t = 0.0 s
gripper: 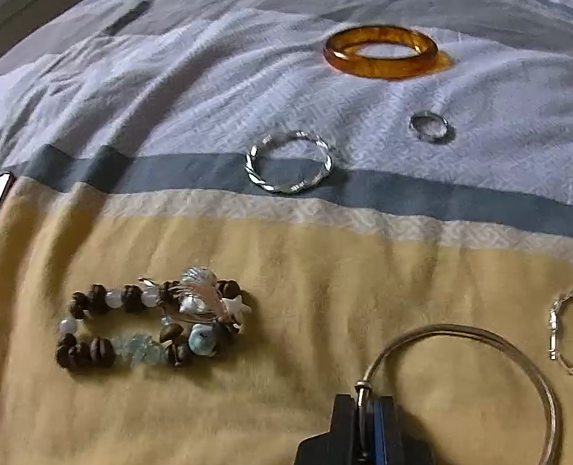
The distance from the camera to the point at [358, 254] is 0.138 metres.
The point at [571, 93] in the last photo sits 0.202 metres from the camera.
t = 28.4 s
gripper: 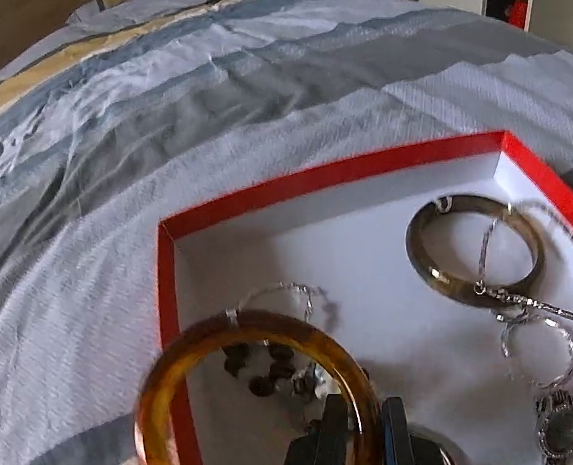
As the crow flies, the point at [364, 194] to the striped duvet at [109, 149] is 0.287 metres.
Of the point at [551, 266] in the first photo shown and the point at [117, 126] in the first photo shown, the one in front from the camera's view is the point at [551, 266] in the first photo shown.
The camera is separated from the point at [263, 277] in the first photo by 0.137 metres.
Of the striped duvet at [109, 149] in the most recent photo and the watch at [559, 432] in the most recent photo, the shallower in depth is the watch.
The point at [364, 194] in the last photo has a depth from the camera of 0.211 metres.
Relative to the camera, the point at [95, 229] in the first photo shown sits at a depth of 0.168 metres.
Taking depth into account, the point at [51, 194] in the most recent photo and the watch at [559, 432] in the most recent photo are 0.438 metres apart.
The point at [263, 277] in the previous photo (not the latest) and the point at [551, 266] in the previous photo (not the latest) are 0.114 metres apart.
